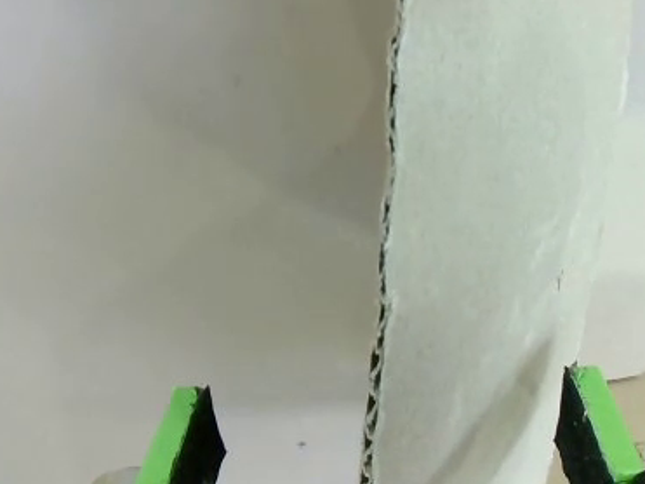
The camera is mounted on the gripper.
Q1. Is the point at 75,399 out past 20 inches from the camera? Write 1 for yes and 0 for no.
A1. 0

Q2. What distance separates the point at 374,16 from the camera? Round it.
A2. Approx. 10 inches

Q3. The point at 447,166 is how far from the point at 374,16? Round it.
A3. Approx. 7 inches

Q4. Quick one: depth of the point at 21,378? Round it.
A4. Approx. 10 inches

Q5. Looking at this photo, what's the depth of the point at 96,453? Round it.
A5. Approx. 11 inches

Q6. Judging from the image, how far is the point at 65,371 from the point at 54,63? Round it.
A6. Approx. 5 inches

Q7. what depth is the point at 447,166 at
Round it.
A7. Approx. 4 inches

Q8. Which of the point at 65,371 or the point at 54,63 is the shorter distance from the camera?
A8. The point at 54,63

